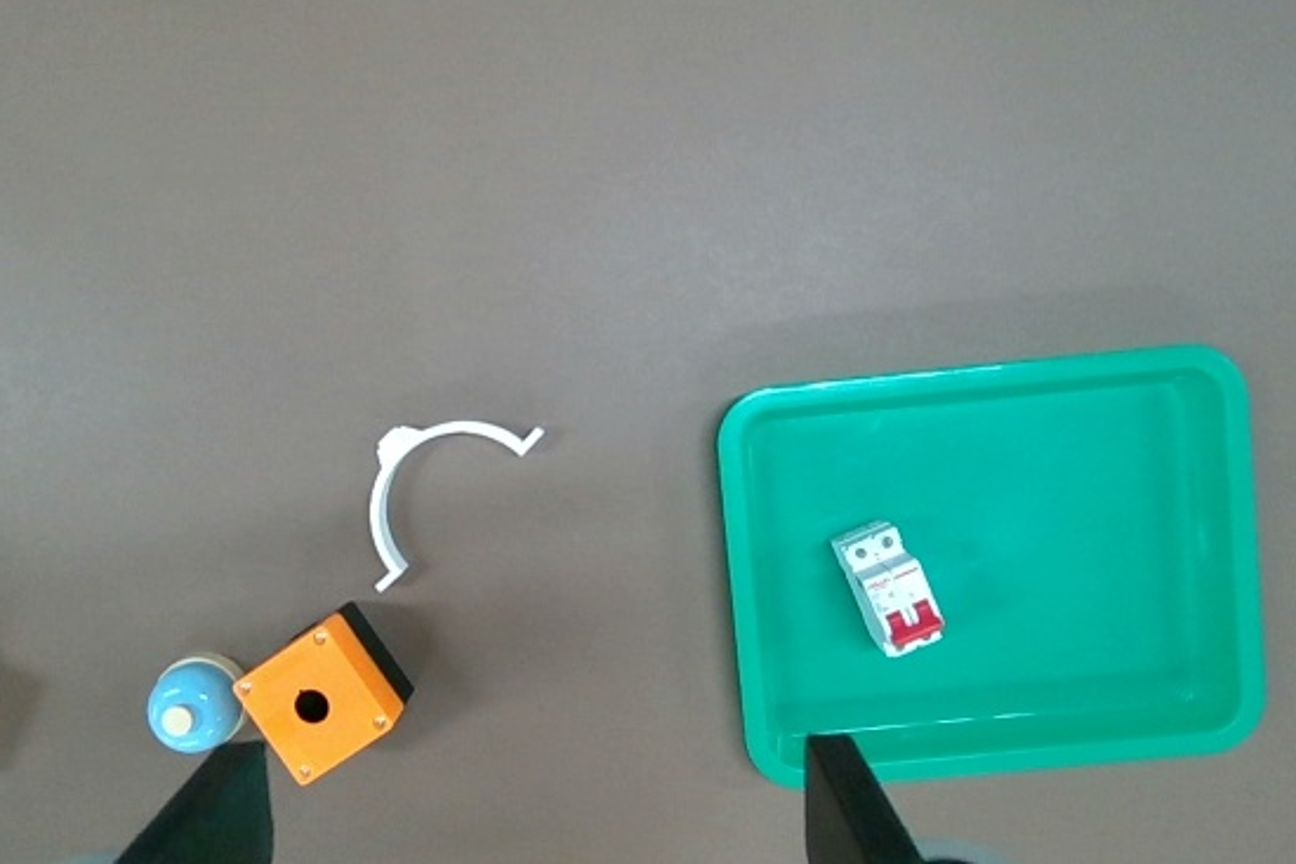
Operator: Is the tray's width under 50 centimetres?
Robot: Yes.
